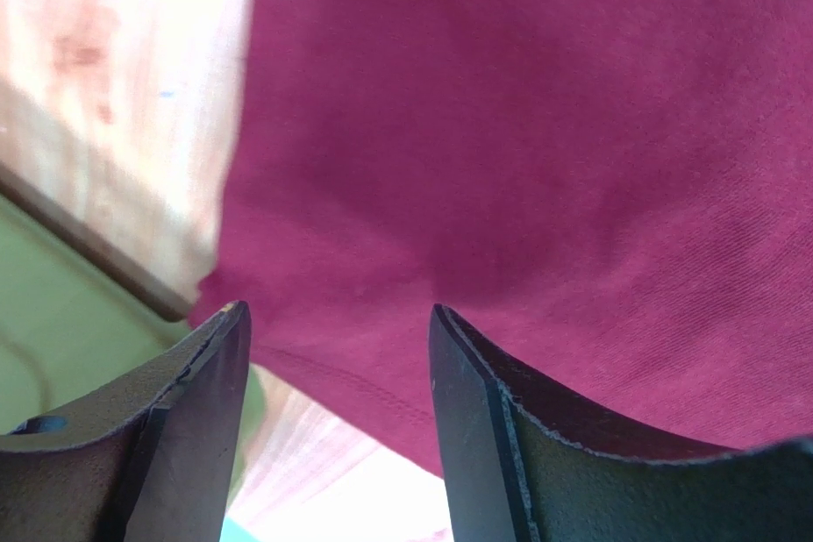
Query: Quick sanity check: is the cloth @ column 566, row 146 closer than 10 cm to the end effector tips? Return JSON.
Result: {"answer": true}
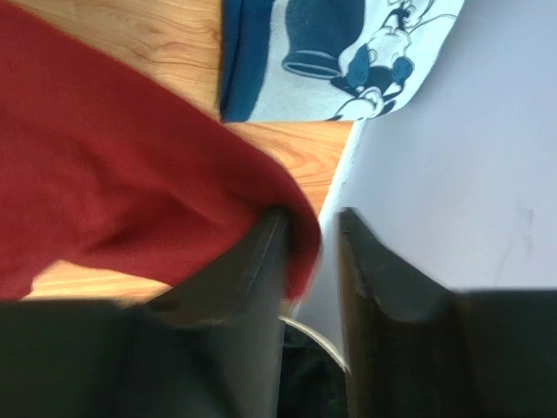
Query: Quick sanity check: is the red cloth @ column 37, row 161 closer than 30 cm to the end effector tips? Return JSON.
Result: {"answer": true}
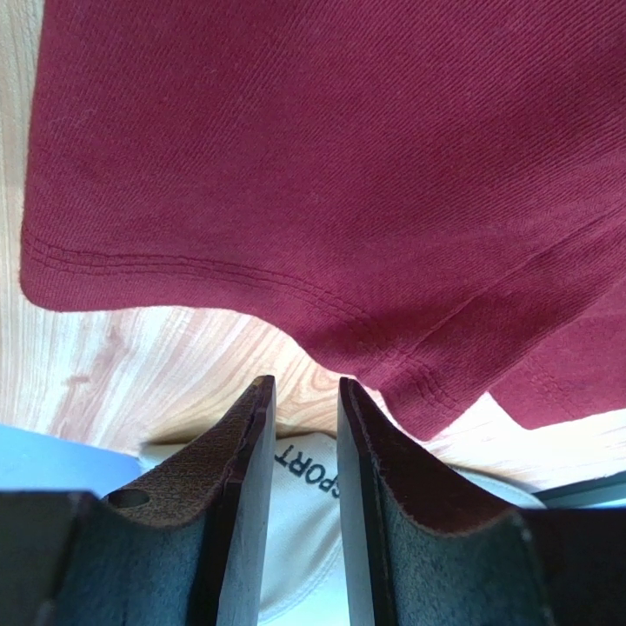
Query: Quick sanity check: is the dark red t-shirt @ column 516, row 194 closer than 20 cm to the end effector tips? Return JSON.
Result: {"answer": true}
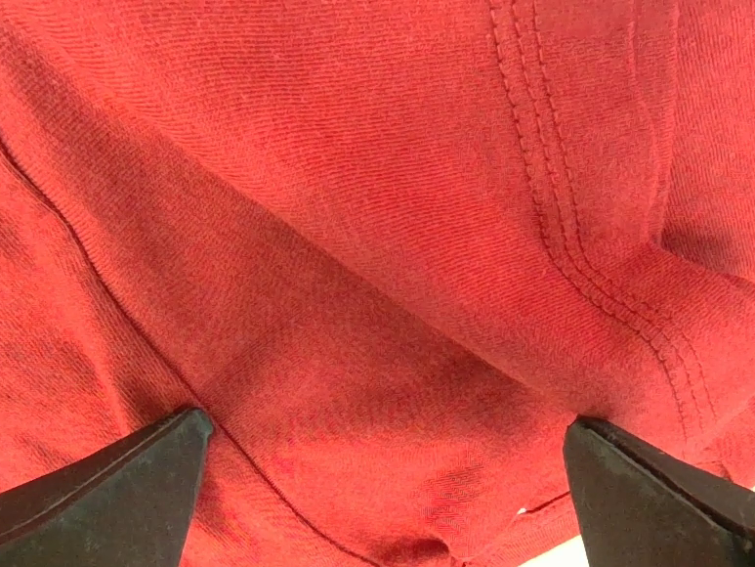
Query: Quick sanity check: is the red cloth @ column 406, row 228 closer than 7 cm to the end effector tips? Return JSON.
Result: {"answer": true}
